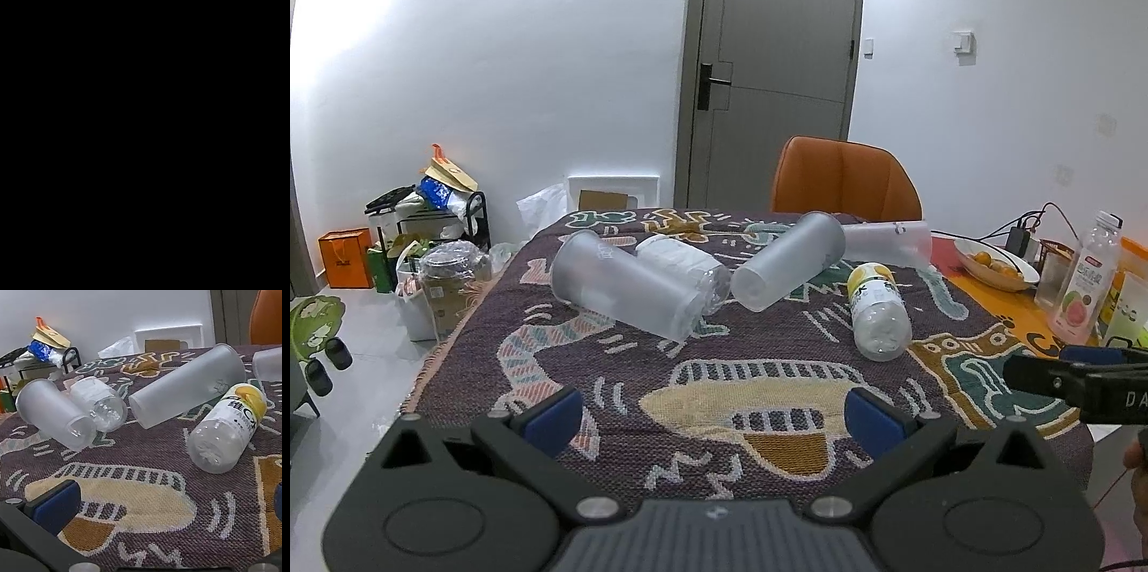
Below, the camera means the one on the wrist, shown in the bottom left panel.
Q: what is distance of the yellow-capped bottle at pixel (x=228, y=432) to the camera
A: It's about 12.4 inches away.
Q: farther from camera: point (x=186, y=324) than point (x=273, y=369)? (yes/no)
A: Yes.
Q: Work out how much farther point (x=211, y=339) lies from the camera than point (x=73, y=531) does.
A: Close to 60.7 inches.
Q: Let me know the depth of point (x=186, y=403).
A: Close to 17.9 inches.
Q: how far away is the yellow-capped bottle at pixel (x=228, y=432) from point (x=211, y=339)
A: Roughly 66.0 inches.
